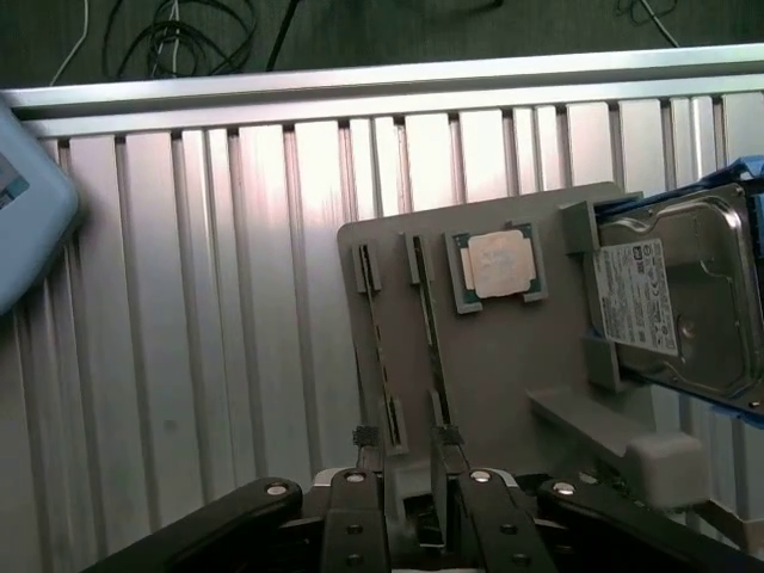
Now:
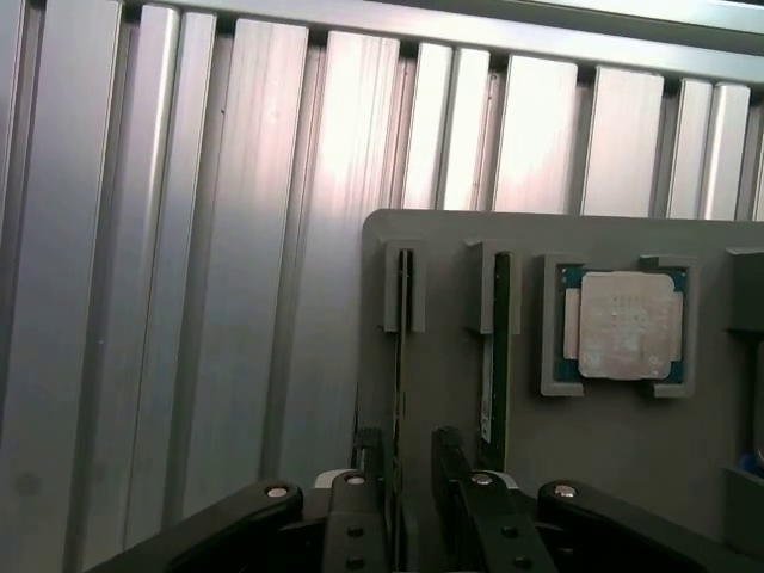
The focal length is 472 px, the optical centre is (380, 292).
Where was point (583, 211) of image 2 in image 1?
[467, 200]
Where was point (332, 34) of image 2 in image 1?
[296, 125]
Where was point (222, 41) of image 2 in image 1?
[232, 141]
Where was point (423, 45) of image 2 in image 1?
[351, 121]
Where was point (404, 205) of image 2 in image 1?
[359, 218]
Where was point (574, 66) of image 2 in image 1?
[445, 114]
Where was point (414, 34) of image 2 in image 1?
[344, 115]
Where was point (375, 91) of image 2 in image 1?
[328, 153]
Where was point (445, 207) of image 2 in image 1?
[384, 214]
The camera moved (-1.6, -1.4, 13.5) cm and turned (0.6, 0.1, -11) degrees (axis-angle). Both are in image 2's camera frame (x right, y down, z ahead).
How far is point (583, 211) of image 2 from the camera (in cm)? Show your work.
Same point in image 1: (467, 200)
Lens distortion: small
Corrected for the turn = (467, 200) rotated by (-0.6, -0.1, 11) degrees = (481, 223)
Shift in x = 481 - 583 = -102 px
Pixels from centre = 481 - 380 = 101 px
Depth = (focal length * move right - pixels from centre * move ahead) / shift = (472 * (-1.6) - 101 * 13.5) / (-102) = (-755.2 - 1363.5) / (-102) = -2118.7 / (-102) = 20.8 cm
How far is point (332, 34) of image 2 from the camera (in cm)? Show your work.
Same point in image 1: (296, 125)
Lens distortion: small
Corrected for the turn = (296, 125) rotated by (-0.6, -0.1, 11) degrees = (328, 118)
Shift in y = 118 - 34 = 84 px
Pixels from centre = 118 - 292 = -174 px
Depth = (focal length * move down - pixels from centre * move ahead) / shift = (472 * (-1.4) - (-174) * 13.5) / 84 = (-660.8 - (-2349)) / 84 = 1688.2 / 84 = 20.1 cm
